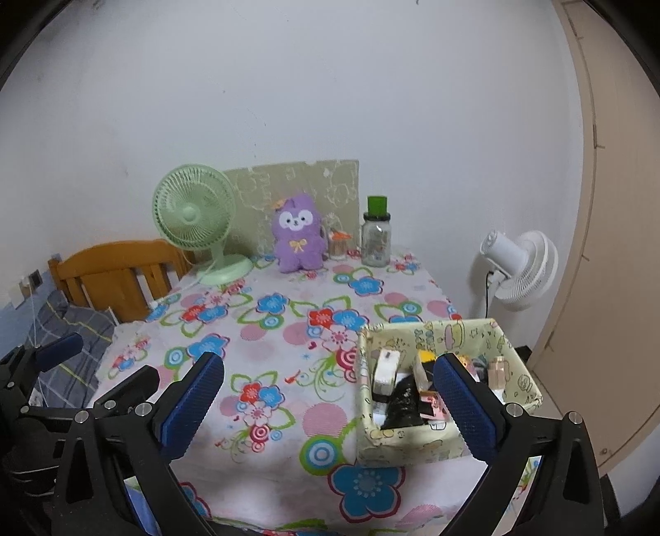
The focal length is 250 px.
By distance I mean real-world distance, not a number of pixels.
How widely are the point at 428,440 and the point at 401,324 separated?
0.16 meters

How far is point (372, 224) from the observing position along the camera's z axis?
2.090 ft

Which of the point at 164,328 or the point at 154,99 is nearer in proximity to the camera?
the point at 164,328

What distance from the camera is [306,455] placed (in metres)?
0.25

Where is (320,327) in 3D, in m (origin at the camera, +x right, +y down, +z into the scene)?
(-0.015, 0.084, 0.471)

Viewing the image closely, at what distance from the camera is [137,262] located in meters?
0.74

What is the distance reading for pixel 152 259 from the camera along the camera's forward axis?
0.74 m

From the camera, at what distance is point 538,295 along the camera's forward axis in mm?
563

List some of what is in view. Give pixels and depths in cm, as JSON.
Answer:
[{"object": "white fan", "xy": [517, 268], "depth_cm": 64.5}, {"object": "purple plush toy", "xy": [297, 235], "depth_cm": 65.8}, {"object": "patterned fabric box", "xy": [412, 445], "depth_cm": 17.6}, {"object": "green desk fan", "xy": [191, 218], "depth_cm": 50.6}, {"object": "flowered tablecloth", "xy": [268, 330], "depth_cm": 46.8}]

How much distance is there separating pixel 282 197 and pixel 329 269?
265mm

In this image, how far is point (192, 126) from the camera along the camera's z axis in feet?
1.93

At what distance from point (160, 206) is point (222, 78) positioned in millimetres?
435

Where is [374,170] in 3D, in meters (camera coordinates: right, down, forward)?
(0.138, -0.333, 0.696)

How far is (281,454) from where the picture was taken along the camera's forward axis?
9.90 inches

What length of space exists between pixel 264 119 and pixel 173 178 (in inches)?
12.63

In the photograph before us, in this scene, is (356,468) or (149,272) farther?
(149,272)

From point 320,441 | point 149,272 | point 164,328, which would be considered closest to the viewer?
point 320,441

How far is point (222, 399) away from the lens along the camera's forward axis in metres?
0.33
